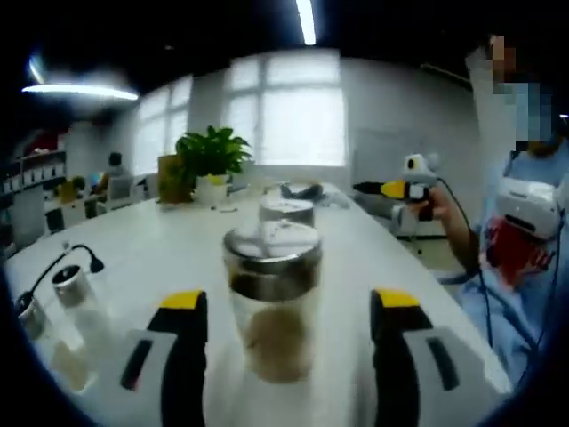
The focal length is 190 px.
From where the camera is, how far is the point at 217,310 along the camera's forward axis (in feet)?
0.62

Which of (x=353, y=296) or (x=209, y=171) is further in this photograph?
(x=209, y=171)

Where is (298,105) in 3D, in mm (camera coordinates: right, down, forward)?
(110, -1383, 2145)

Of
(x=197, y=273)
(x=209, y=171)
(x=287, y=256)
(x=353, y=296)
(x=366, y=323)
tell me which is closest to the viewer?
(x=287, y=256)

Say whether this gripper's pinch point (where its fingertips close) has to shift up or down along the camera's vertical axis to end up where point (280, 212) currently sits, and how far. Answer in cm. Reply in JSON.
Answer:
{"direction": "up", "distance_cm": 5.0}

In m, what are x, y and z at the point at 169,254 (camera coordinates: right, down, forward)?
(-0.245, 0.088, 0.313)

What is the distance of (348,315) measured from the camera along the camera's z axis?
18.4 cm

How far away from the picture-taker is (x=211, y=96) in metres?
2.25

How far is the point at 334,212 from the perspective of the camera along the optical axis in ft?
2.21

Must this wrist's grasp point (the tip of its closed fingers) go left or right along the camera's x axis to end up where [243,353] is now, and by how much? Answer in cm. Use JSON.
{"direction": "left", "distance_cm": 4.1}

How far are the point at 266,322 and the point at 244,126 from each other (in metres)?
2.61

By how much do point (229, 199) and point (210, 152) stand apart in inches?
10.52

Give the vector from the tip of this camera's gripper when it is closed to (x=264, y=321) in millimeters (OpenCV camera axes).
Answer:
(-10, 5, -42)

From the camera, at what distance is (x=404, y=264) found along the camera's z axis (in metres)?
0.28

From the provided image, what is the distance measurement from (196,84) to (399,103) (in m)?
3.12

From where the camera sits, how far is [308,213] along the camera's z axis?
176 millimetres

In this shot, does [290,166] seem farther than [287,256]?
Yes

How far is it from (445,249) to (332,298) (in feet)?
8.99

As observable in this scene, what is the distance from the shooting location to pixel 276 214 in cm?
16.3

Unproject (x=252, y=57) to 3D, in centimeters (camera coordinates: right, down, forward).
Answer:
(-54.9, -229.3, 202.1)

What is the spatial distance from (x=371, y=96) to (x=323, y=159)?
3.747ft

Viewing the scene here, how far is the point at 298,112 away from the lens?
7.118 ft

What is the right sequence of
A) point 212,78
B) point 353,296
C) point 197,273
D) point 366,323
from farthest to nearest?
point 212,78
point 197,273
point 353,296
point 366,323

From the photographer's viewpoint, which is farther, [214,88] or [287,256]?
[214,88]

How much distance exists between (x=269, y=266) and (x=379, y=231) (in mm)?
458

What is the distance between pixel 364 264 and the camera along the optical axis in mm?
297

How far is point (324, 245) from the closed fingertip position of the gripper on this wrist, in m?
0.27
